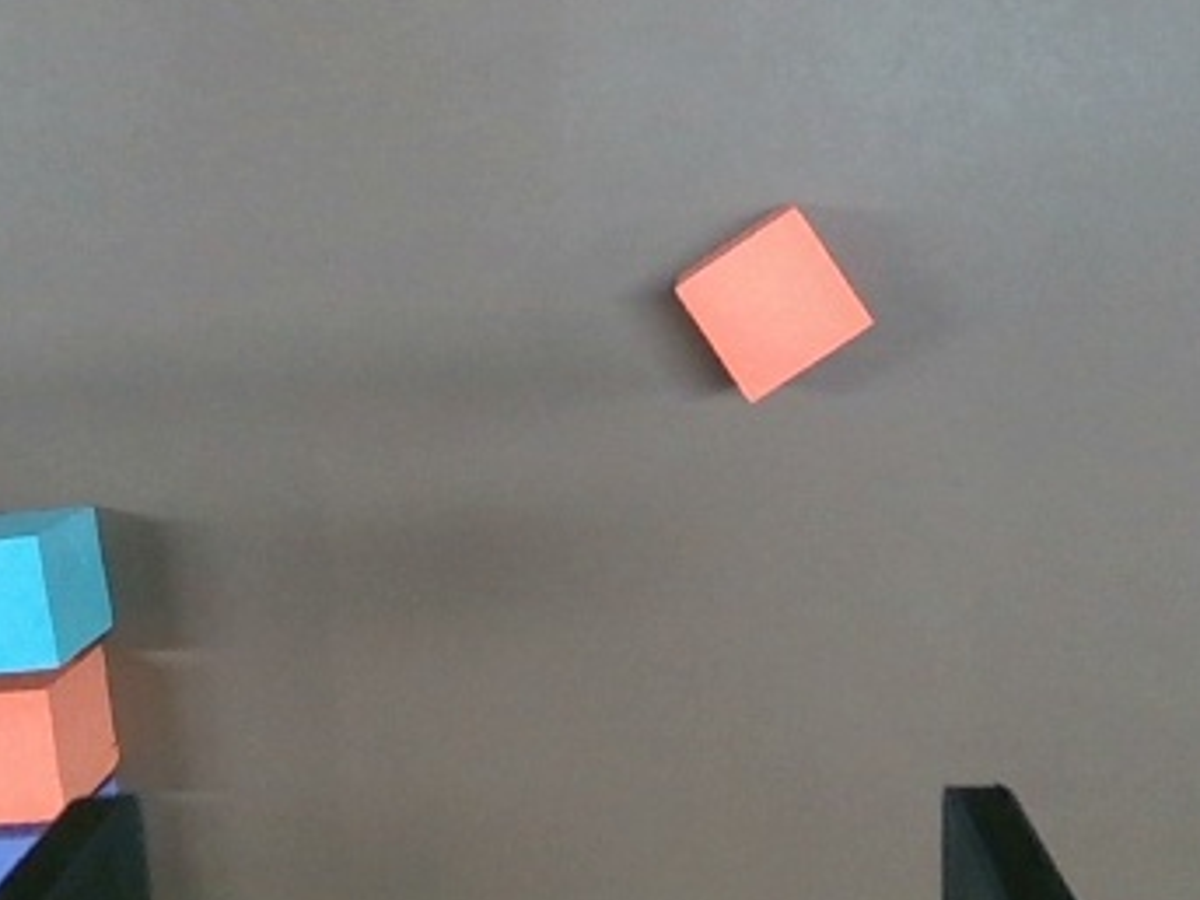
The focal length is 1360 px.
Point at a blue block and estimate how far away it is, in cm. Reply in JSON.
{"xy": [12, 583], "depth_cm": 59.5}
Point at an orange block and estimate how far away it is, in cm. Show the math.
Position in the image: (774, 302)
Opposite edges: (710, 344), (835, 260)
Size in the image = √((835 - 710)² + (344 - 260)²) = 151 px
True size ≈ 6.3 cm
Depth = focal length · true size / size in the image = 1360 · 6.3 / 151 = 56.7 cm
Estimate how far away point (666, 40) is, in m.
0.617
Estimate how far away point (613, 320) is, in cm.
63.2
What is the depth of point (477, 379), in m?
0.638
